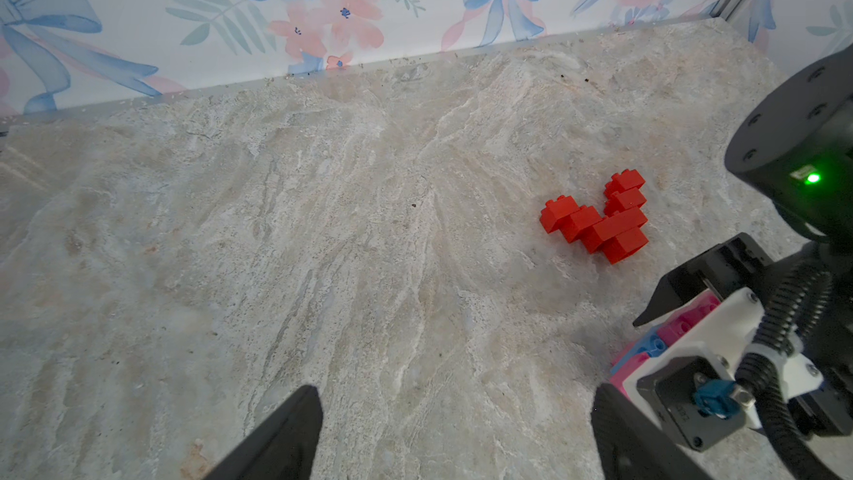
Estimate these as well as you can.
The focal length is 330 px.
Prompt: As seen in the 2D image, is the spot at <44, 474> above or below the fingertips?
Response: In the 2D image, the spot at <44, 474> is below the fingertips.

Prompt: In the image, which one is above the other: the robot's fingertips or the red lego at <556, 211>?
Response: In the image, the red lego at <556, 211> is above the robot's fingertips.

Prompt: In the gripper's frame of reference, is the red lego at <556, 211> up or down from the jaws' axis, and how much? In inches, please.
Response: For the arm to point straight at the red lego at <556, 211>, its up/down shift in the gripper's frame is 2.8 inches down.

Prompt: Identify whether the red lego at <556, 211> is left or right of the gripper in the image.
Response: Easy: right.

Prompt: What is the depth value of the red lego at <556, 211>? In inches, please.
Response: The red lego at <556, 211> sits about 13.8 inches away.

